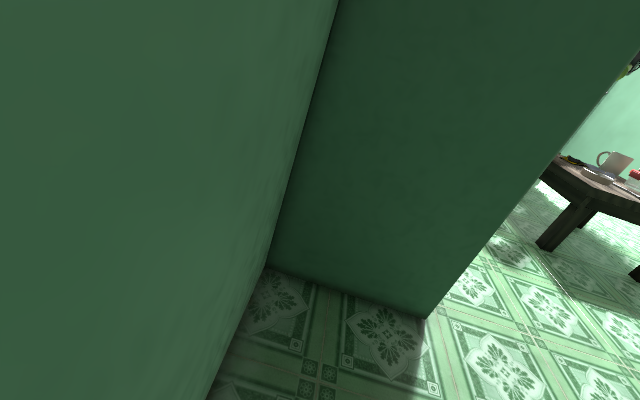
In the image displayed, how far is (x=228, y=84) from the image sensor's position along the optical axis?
117 mm

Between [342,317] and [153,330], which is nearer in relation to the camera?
[153,330]

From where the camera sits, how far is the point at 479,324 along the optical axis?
0.653 meters

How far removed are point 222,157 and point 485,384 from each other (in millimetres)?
640

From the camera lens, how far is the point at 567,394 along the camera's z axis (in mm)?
563

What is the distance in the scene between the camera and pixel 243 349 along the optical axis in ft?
1.469

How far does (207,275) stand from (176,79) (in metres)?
0.136

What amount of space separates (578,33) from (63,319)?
52.0 centimetres

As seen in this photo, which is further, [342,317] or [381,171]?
[342,317]

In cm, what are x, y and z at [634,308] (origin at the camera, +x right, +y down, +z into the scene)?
(103.8, 35.8, 93.3)

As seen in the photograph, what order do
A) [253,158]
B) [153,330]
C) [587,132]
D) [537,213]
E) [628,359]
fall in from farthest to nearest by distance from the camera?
[587,132] → [537,213] → [628,359] → [253,158] → [153,330]

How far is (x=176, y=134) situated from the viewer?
91 mm

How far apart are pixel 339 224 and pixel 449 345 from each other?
0.344m

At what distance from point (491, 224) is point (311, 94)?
36.9 cm

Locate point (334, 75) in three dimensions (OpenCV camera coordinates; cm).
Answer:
(2.1, -17.7, 40.2)

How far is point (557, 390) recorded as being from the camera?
0.564 m

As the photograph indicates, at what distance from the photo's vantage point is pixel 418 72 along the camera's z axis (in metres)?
0.386

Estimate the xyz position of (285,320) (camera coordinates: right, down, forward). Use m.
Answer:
(-0.063, 0.218, 0.512)

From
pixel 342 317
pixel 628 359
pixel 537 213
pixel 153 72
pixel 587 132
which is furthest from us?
pixel 587 132

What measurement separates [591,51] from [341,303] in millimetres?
545

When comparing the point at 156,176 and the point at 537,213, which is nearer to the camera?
the point at 156,176

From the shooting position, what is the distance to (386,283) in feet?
1.893

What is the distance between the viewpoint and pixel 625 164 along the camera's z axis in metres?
1.244
